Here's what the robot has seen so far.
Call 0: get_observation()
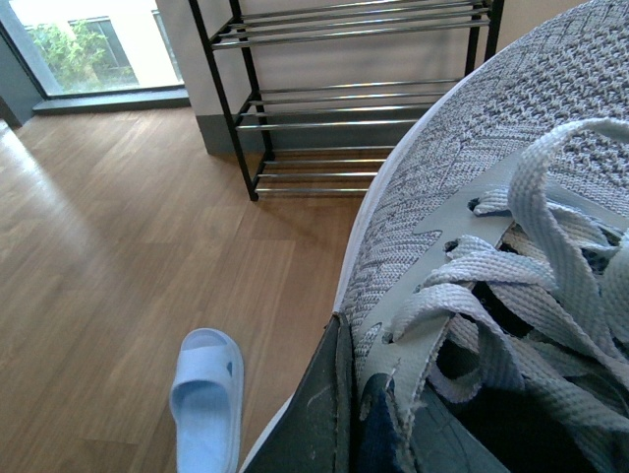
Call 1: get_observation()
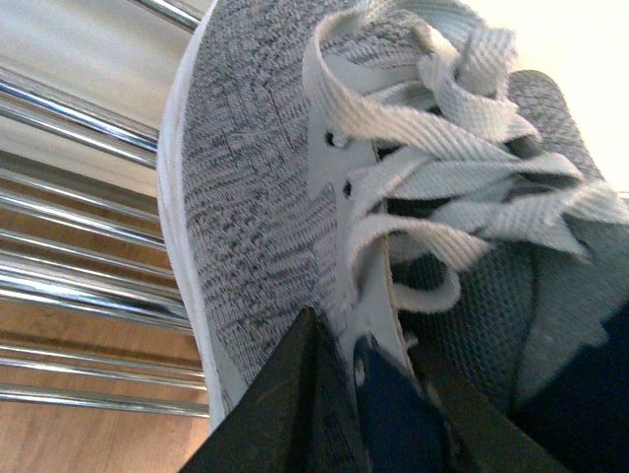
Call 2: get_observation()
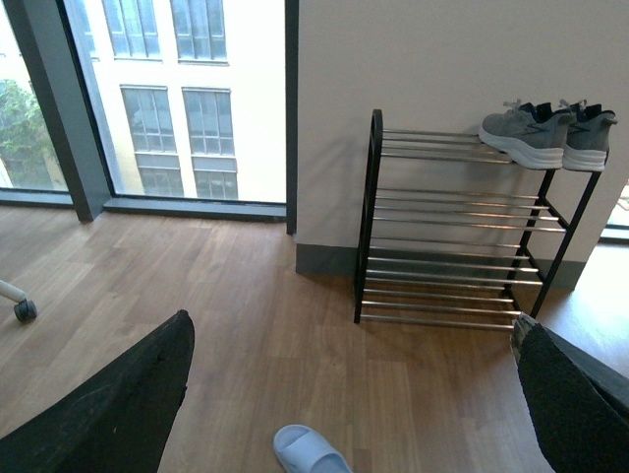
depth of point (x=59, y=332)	96.7 centimetres
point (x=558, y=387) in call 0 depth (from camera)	7.5 centimetres
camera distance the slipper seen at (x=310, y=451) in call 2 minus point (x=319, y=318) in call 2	-29.9 centimetres
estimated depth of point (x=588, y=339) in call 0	7.6 centimetres
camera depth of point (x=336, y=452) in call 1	7.7 centimetres
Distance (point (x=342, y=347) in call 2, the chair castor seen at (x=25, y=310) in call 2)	81.8 centimetres
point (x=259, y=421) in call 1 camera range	6.2 centimetres
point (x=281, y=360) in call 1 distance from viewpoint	7.8 centimetres
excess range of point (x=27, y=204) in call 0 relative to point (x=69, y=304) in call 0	28.3 centimetres
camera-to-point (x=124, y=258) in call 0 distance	88.8 centimetres
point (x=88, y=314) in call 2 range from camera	101.8 centimetres
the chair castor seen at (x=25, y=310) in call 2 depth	100.1 centimetres
